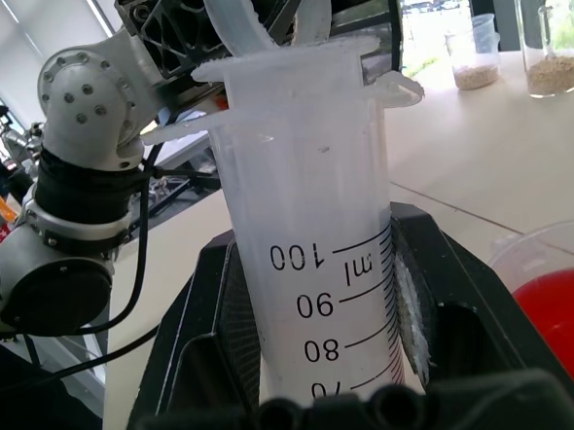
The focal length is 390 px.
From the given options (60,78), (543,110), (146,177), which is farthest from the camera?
(543,110)

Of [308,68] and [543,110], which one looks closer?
[308,68]

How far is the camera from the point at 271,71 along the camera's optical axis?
6.6 centimetres

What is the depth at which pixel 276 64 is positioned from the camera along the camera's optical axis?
6.5 cm

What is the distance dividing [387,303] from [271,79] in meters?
0.05

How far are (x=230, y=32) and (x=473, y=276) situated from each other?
2.36 inches

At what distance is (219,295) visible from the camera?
69 mm

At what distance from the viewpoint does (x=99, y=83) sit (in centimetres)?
19.1

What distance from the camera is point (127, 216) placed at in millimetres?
261

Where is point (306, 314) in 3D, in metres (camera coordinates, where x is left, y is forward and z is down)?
(-0.004, 0.076, 0.020)

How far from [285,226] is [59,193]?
8.03 inches

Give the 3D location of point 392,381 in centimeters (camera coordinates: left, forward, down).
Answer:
(-2.4, 8.6, 3.7)

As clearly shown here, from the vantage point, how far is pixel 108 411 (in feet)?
0.98

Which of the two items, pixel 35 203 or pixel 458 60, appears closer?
pixel 35 203

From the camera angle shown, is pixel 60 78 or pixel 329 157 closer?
pixel 329 157

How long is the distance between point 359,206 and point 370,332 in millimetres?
27

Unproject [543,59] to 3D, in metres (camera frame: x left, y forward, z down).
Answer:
(-0.311, 0.463, -0.188)

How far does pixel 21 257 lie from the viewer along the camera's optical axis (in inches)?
9.11

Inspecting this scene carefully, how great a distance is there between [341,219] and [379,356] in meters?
0.03

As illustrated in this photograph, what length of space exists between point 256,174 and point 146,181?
8.16 inches

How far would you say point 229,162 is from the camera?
0.239 ft

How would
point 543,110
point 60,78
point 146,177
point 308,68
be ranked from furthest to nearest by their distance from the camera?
point 543,110 > point 146,177 > point 60,78 > point 308,68

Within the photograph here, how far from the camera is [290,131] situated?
67 mm
